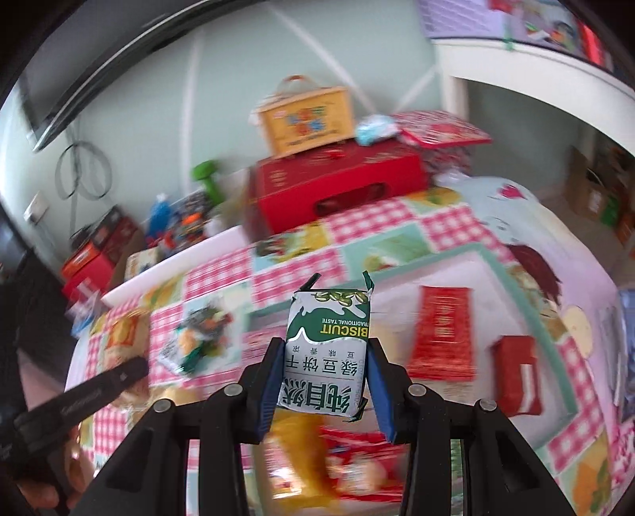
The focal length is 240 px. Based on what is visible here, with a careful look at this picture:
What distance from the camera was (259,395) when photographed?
0.08 metres

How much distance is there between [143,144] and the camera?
1.508ft

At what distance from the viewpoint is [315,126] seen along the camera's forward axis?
0.48 metres

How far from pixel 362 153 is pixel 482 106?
1.865ft

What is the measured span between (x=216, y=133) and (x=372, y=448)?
70.0 centimetres

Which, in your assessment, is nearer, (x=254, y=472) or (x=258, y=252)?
(x=254, y=472)

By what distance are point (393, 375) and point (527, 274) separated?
270mm

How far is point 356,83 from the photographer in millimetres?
488

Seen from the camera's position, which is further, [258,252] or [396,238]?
[258,252]

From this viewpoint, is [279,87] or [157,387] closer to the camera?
[157,387]

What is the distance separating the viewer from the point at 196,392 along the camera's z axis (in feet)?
0.81

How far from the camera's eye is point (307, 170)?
1.503 ft

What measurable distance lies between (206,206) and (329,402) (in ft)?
2.03

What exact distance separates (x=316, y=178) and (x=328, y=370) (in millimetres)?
389

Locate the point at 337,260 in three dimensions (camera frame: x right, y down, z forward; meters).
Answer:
(0.021, -0.026, 0.320)

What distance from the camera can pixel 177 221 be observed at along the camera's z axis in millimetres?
578

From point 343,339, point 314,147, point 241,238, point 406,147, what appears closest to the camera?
point 343,339

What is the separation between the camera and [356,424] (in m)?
0.19

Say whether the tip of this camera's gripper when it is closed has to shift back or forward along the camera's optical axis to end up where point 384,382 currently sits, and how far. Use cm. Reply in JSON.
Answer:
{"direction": "back", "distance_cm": 4.2}

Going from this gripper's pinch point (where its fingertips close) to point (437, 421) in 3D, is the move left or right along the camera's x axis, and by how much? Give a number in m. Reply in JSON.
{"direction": "right", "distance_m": 0.036}

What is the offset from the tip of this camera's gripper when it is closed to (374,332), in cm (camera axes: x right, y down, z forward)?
(4.3, 0.8, 7.2)

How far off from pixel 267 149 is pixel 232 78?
0.23 meters

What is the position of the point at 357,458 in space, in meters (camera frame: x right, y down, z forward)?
(0.025, 0.125, 0.137)

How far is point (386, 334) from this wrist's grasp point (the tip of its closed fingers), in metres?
0.09

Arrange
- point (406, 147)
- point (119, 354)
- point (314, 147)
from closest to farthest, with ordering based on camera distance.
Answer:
point (119, 354) < point (406, 147) < point (314, 147)

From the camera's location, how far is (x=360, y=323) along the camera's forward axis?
115mm

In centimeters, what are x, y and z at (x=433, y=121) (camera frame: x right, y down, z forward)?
(26.8, -38.3, 45.3)
